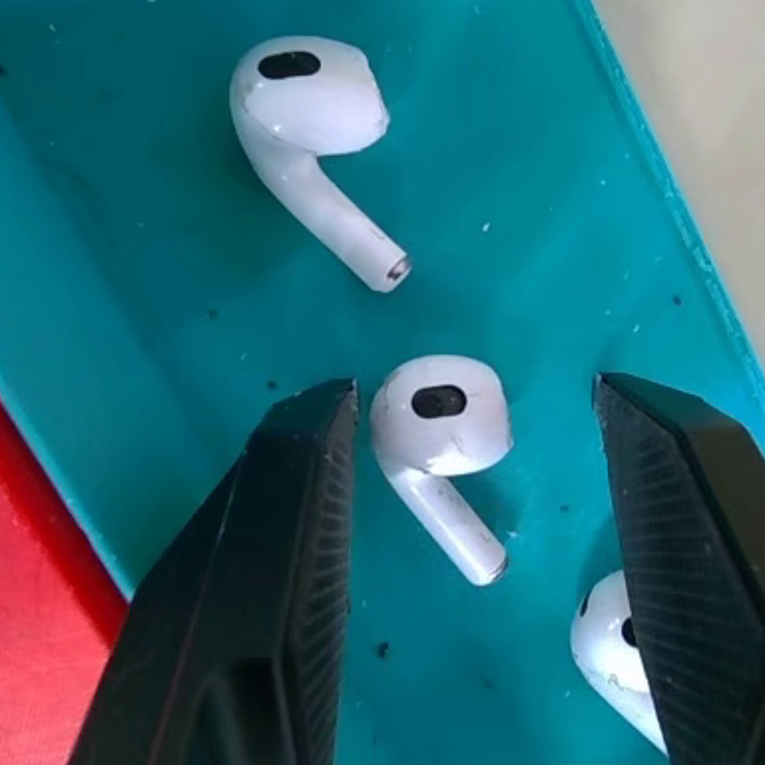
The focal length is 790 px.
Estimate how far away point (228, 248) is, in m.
0.107
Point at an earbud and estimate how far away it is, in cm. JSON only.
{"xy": [437, 429], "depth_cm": 10.0}
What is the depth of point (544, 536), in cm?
11.9
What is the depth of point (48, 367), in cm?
8.0
